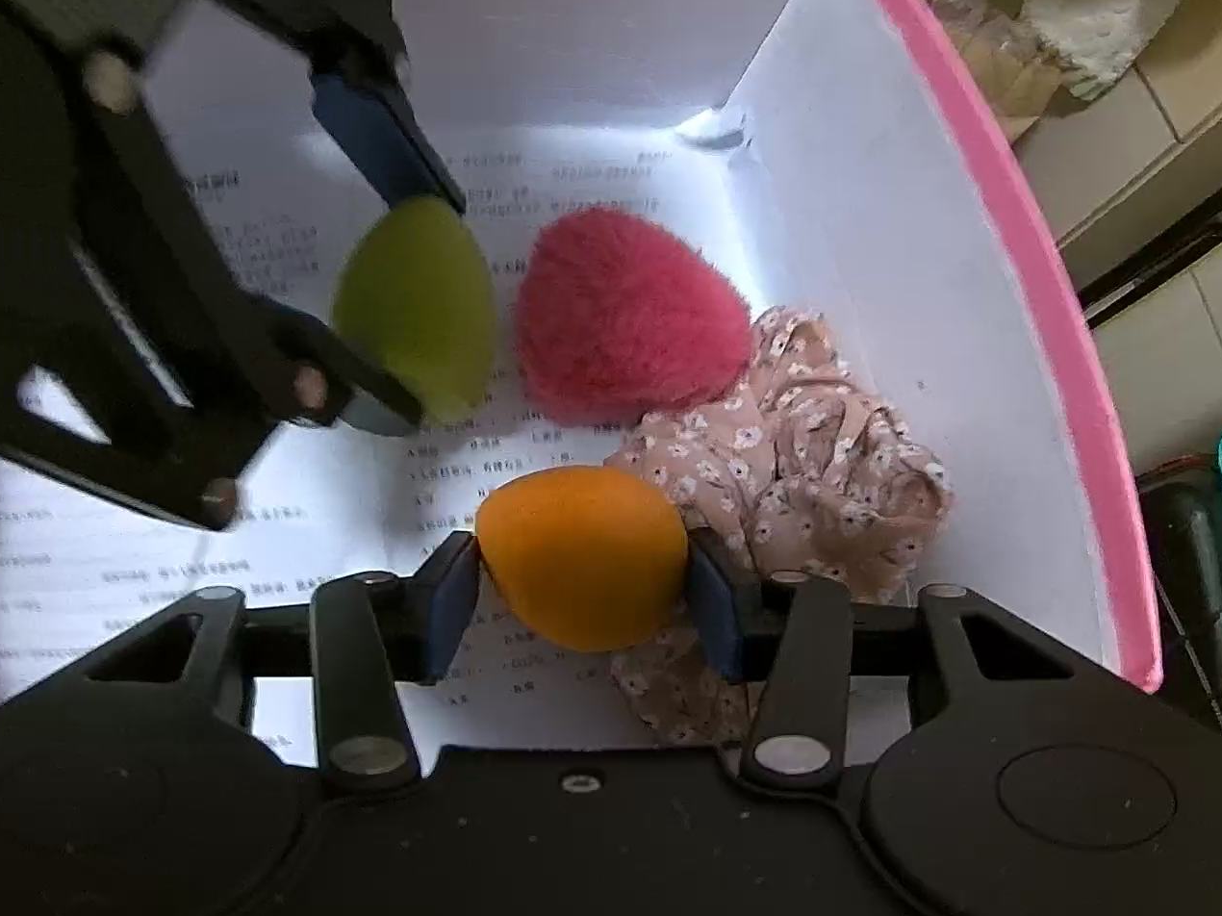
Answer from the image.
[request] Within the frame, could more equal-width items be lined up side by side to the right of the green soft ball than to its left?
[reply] Yes
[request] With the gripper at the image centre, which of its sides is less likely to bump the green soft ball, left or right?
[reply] Right
